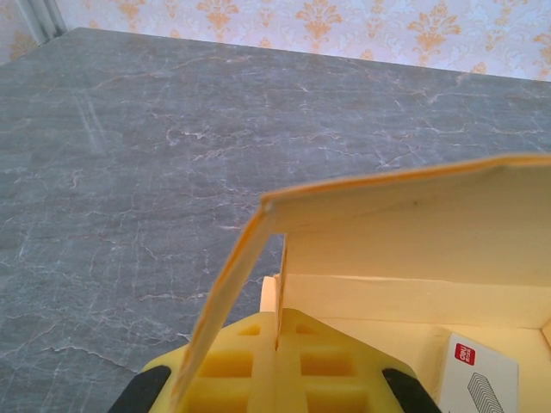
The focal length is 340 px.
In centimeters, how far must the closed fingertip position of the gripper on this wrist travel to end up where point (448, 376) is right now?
10.9

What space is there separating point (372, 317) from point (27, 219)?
243 mm

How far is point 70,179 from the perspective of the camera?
10.69 inches

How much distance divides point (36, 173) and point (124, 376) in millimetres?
196

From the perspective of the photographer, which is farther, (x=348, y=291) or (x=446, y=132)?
(x=446, y=132)

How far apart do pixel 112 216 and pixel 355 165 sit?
0.195 metres

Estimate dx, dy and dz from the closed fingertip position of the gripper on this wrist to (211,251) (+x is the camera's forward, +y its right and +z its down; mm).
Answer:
(129, -41, -6)

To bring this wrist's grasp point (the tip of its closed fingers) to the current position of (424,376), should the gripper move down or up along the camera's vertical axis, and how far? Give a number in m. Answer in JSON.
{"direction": "down", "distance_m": 0.049}

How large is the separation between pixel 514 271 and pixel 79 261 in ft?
0.786

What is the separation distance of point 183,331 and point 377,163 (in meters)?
0.202

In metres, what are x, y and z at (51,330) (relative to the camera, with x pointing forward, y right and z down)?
(0.185, -0.122, 0.068)

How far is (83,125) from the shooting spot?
0.327 meters

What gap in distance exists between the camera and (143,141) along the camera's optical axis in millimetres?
308

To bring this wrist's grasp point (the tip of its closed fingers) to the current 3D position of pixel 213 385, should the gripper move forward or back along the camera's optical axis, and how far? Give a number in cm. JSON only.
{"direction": "back", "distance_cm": 3.4}

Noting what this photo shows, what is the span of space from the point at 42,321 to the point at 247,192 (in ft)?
0.501

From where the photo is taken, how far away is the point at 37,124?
1.076 feet

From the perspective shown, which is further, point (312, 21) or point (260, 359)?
point (312, 21)

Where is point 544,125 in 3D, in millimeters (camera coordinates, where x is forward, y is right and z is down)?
(331, 269, -81)

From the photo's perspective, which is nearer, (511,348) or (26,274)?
(511,348)

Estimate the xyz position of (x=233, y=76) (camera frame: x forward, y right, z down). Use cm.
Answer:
(40.0, -4.4, -15.5)

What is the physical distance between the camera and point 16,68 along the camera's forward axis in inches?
16.29

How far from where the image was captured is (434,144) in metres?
0.307

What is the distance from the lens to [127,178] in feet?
0.894

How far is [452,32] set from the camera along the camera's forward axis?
409 millimetres

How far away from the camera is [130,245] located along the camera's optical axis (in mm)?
226

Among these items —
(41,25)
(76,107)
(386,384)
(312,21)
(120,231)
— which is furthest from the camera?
(41,25)

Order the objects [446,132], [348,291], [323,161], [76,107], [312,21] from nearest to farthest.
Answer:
[348,291], [323,161], [446,132], [76,107], [312,21]
